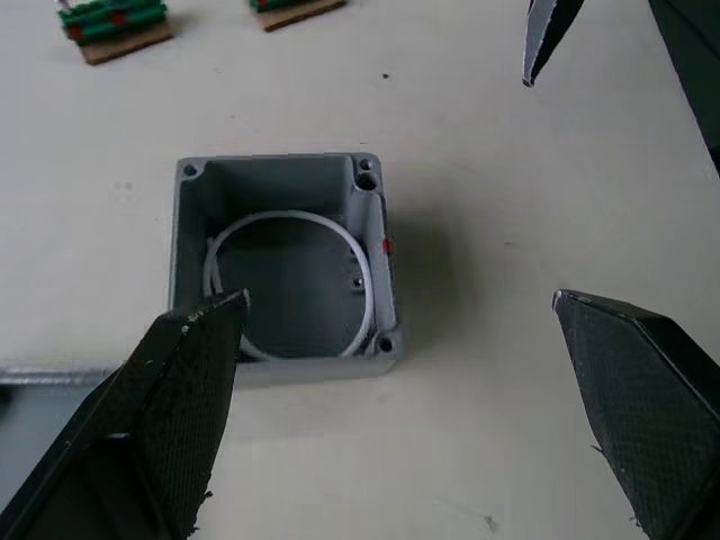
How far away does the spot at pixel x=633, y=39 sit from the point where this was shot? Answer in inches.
About 10.1 in.
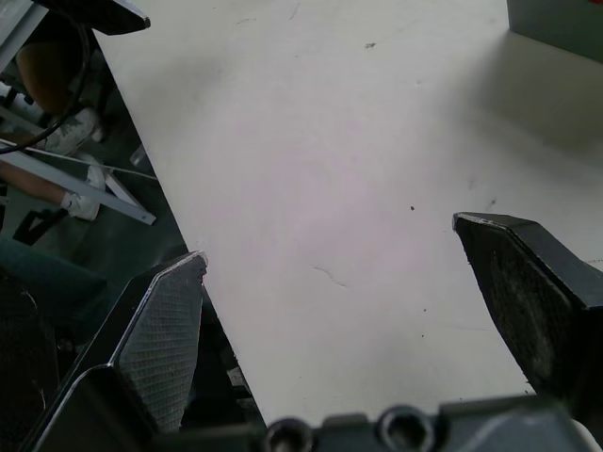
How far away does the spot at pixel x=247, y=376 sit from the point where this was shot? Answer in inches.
About 7.2 in.
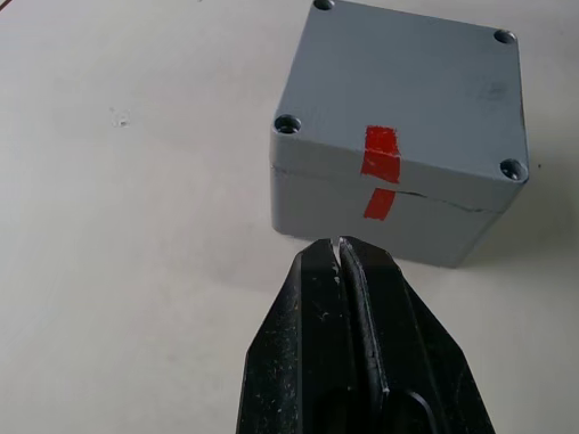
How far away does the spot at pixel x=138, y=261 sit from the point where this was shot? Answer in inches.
About 6.6 in.
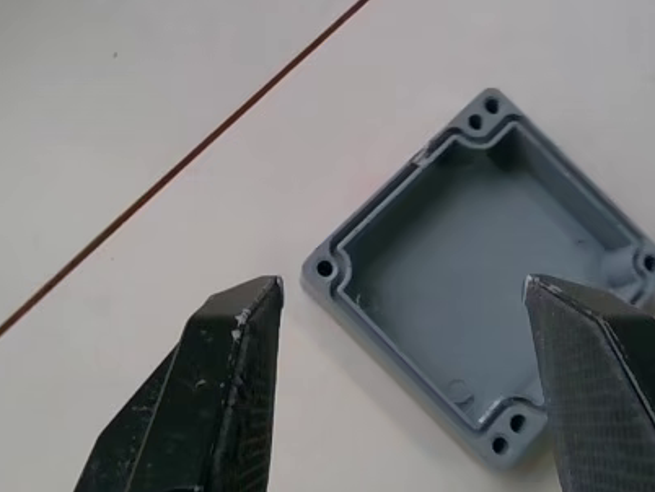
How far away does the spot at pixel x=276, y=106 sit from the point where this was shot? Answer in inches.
About 7.0 in.
